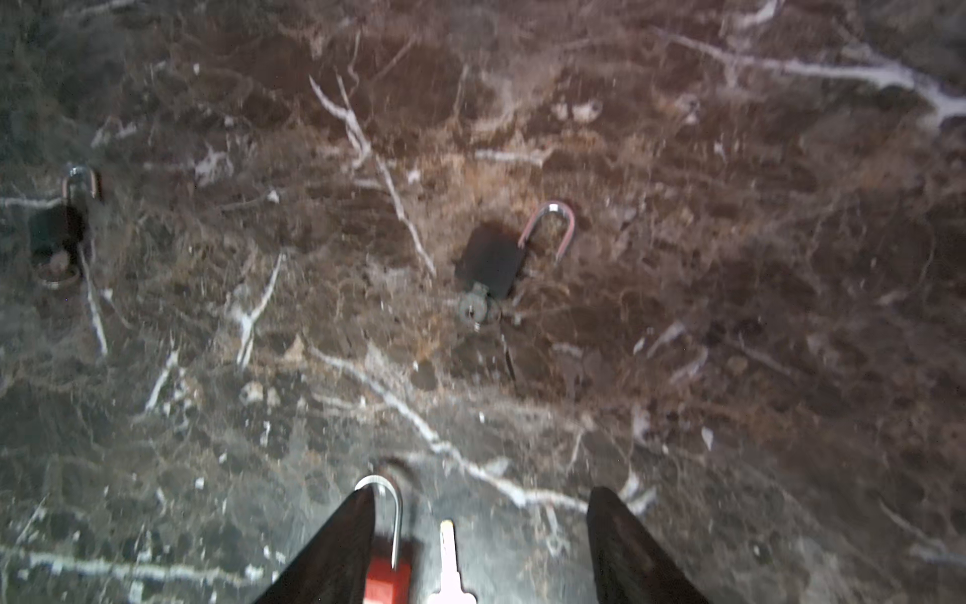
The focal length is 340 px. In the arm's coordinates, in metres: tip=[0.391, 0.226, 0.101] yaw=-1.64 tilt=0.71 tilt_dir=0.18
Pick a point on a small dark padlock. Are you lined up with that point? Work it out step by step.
Small dark padlock: pixel (493, 255)
Going straight down, the gripper lands at: (510, 451)
Offset right in the image: about -0.005 m
Offset up in the image: about 0.096 m
Image right, in the arm's axes = (cos(yaw), sin(yaw)) = (cos(-1.64), sin(-1.64)) = (-0.069, -0.998)
Image up, in the arm's axes = (-sin(yaw), cos(yaw)) = (0.998, -0.069)
Move = offset right * image right + offset up * image up = -0.005 * (-0.069, -0.998) + 0.096 * (0.998, -0.069) = (0.096, -0.002) m
New position = tip + move = (0.391, 0.226) + (0.096, -0.002) = (0.487, 0.224) m
Length of the move = sqrt(0.096^2 + (-0.002)^2) = 0.096 m
Lined up (within 0.02 m)? 0.096 >= 0.02, so no
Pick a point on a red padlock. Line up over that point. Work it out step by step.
Red padlock: pixel (386, 573)
Going straight down, the gripper lands at: (510, 451)
Offset right in the image: about -0.061 m
Offset up in the image: about -0.052 m
Image right, in the arm's axes = (cos(yaw), sin(yaw)) = (cos(-1.64), sin(-1.64)) = (-0.069, -0.998)
Image up, in the arm's axes = (-sin(yaw), cos(yaw)) = (0.998, -0.069)
Move = offset right * image right + offset up * image up = -0.061 * (-0.069, -0.998) + (-0.052) * (0.998, -0.069) = (-0.048, 0.064) m
New position = tip + move = (0.391, 0.226) + (-0.048, 0.064) = (0.343, 0.290) m
Length of the move = sqrt((-0.048)^2 + 0.064^2) = 0.080 m
Lined up to begin with (within 0.02 m)? 0.080 >= 0.02, so no
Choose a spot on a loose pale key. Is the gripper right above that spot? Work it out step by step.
Loose pale key: pixel (449, 554)
Going straight down, the gripper lands at: (510, 451)
Offset right in the image: about -0.032 m
Offset up in the image: about -0.047 m
Image right, in the arm's axes = (cos(yaw), sin(yaw)) = (cos(-1.64), sin(-1.64)) = (-0.069, -0.998)
Image up, in the arm's axes = (-sin(yaw), cos(yaw)) = (0.998, -0.069)
Move = offset right * image right + offset up * image up = -0.032 * (-0.069, -0.998) + (-0.047) * (0.998, -0.069) = (-0.045, 0.035) m
New position = tip + move = (0.391, 0.226) + (-0.045, 0.035) = (0.346, 0.261) m
Length of the move = sqrt((-0.045)^2 + 0.035^2) = 0.057 m
Lined up (within 0.02 m)? 0.057 >= 0.02, so no
